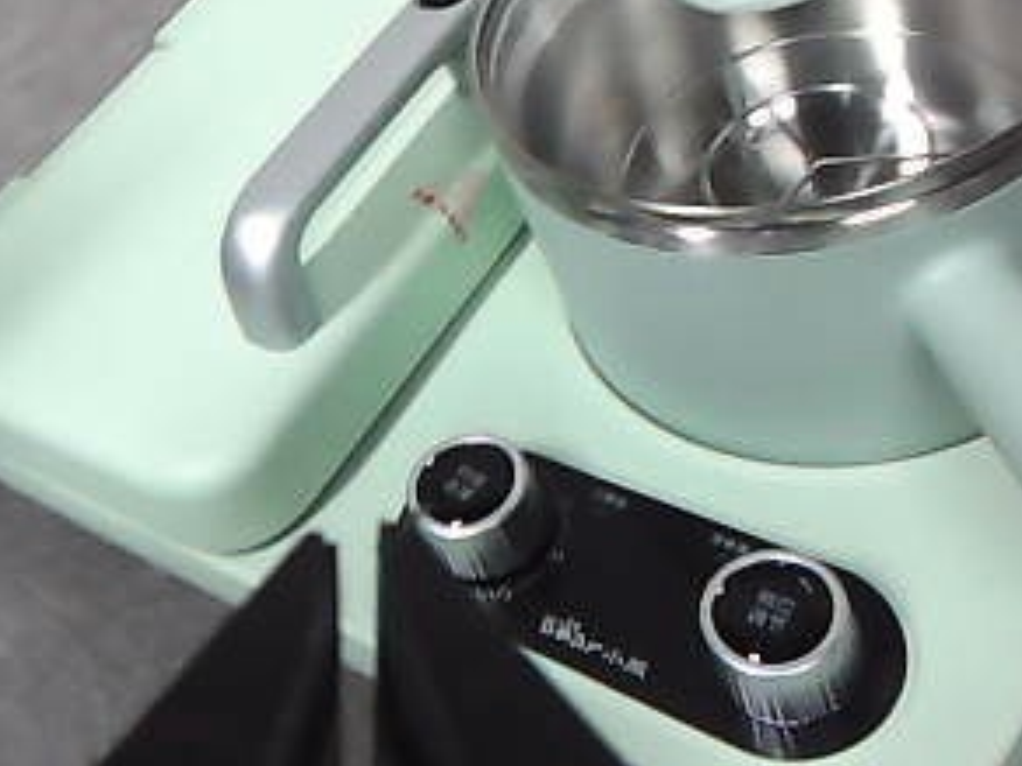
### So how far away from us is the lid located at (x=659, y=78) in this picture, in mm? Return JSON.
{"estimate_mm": 424}

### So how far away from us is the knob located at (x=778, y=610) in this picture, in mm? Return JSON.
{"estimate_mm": 352}

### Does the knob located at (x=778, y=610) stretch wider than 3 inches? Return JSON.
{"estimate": false}

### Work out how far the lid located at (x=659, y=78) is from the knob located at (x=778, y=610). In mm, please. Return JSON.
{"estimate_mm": 144}

